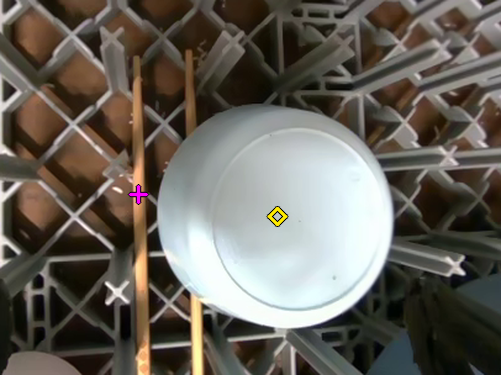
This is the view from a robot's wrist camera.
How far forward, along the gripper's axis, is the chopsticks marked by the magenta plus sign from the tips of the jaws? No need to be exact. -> 135 mm.
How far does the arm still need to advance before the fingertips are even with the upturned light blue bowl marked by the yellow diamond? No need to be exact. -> 79 mm.
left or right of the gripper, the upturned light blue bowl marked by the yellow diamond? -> Right.
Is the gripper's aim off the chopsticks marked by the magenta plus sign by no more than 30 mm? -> No.
